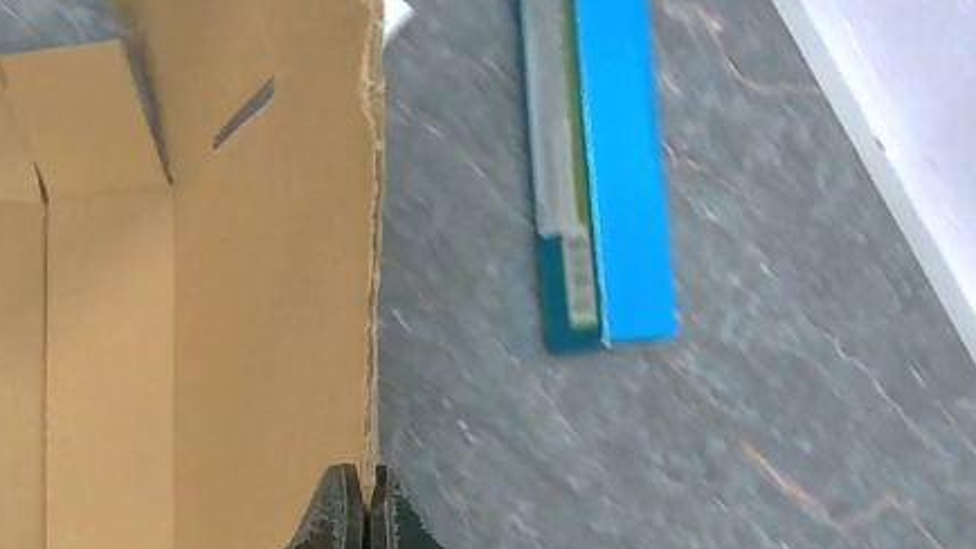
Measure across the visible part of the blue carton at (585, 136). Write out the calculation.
Real span ≈ 5.9 cm
Edge pixels: (530, 142), (658, 130)
Span in the image = sqrt((658 - 530)^2 + (142 - 130)^2) = 129 px
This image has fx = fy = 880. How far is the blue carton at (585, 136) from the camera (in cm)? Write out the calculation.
Depth = focal length * real span / span in the image = 880 * 5.9 / 129 = 40.2 cm
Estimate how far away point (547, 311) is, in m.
0.42
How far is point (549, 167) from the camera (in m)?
0.41
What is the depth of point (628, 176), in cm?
39.2
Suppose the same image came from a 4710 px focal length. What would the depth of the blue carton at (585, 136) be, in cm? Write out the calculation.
Depth = focal length * real span / span in the image = 4710 * 5.9 / 129 = 215.4 cm
